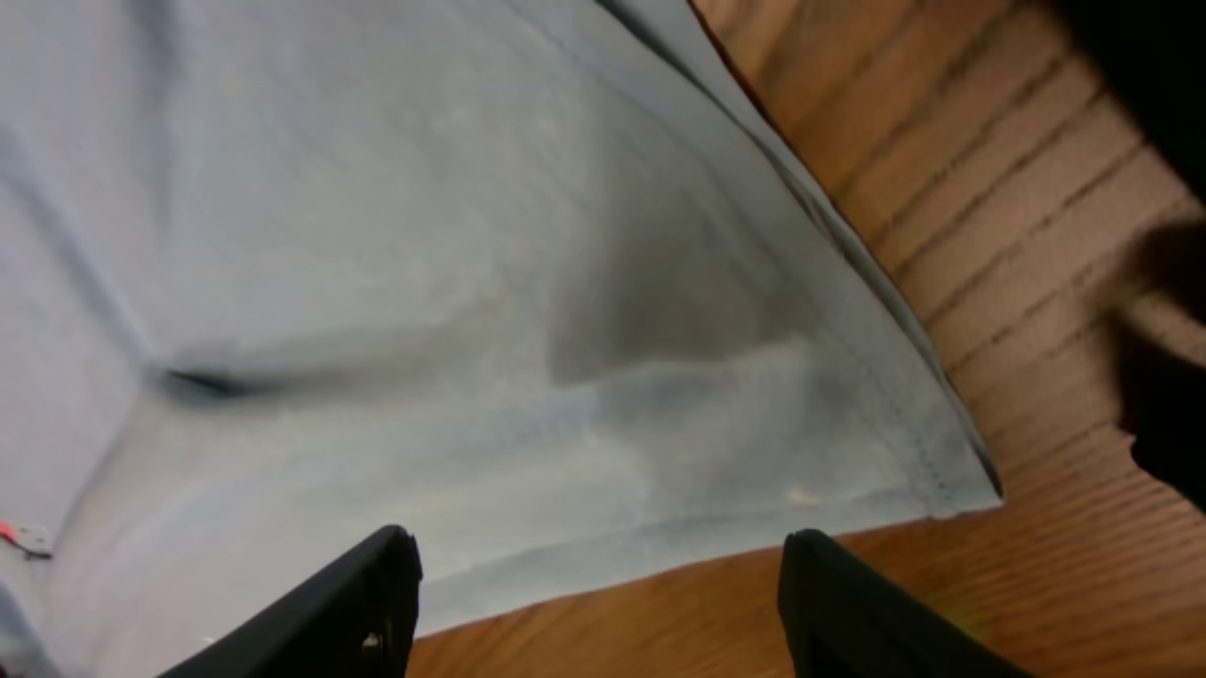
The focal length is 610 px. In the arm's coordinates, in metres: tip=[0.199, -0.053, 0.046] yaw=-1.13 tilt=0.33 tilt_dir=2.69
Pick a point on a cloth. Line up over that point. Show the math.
Cloth: at (445, 215)
Spot straight below the gripper: (664, 345)
Error right in the image: about -0.052 m
Error up in the image: about 0.024 m
Image right, in the arm's axes = (cos(yaw), sin(yaw)) = (cos(-1.13), sin(-1.13)) = (0.427, -0.904)
Image up, in the arm's axes = (-sin(yaw), cos(yaw)) = (0.904, 0.427)
Move = error right * image right + error up * image up = -0.052 * (0.427, -0.904) + 0.024 * (0.904, 0.427) = (-0.001, 0.057) m
Goal = tip + move = (0.199, -0.053) + (-0.001, 0.057) = (0.198, 0.004) m
Length of the move = sqrt((-0.001)^2 + 0.057^2) = 0.057 m
Lined up already (within 0.02 m)? 0.057 >= 0.02, so no
